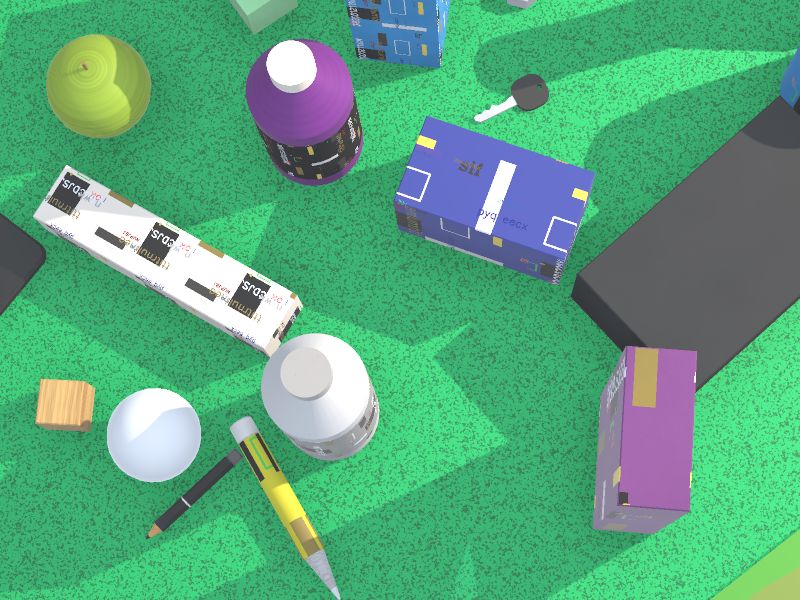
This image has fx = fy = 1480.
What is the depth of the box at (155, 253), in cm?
103.0
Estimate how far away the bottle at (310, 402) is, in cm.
91.1
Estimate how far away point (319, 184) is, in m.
1.05
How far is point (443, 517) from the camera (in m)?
1.00
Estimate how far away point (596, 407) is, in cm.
101.1
